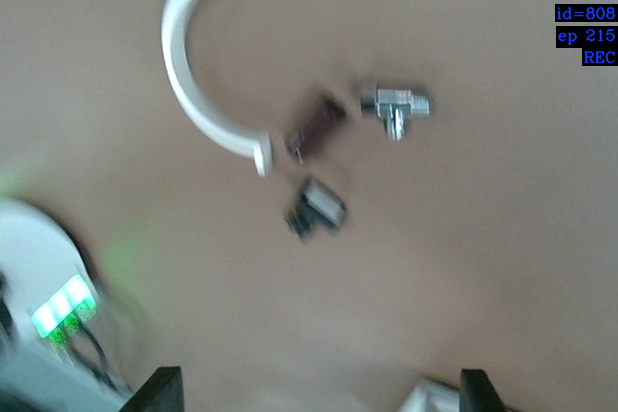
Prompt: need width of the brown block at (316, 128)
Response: 2.9 centimeters

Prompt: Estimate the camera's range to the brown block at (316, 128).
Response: 41.7 centimeters

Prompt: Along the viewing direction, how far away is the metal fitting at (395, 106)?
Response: 40.0 centimeters

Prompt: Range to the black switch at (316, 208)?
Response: 46.3 centimeters

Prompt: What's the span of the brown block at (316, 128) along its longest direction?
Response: 6.7 centimeters

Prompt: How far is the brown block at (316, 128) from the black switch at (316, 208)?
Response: 8.4 centimeters

